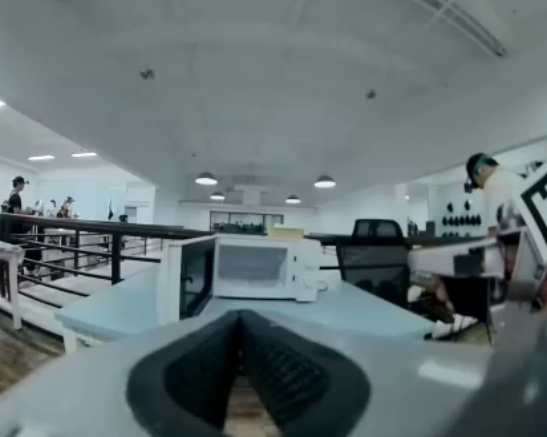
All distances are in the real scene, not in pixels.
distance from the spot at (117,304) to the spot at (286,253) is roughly 68.9 centimeters
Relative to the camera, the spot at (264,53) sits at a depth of 228.0 centimeters.
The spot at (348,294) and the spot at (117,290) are 108.8 centimeters apart.
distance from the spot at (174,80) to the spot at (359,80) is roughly 279.7 centimeters
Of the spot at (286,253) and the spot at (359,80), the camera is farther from the spot at (359,80).
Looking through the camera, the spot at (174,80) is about 253.2 centimeters away.
